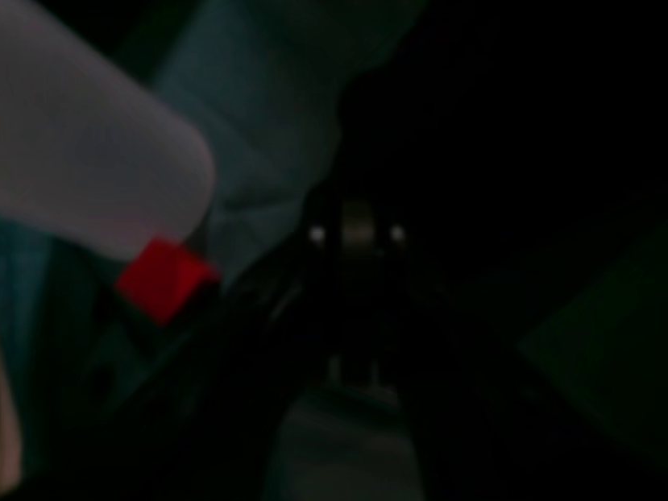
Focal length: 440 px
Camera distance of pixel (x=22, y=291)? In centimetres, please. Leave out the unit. 22.8
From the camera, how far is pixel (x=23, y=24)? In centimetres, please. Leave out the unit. 11.8
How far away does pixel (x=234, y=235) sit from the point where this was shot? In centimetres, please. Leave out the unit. 23.7
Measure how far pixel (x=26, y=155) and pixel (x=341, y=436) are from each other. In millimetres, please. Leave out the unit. 174
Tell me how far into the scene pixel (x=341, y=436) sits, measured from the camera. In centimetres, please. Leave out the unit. 21.6
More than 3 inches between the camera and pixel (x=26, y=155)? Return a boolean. True
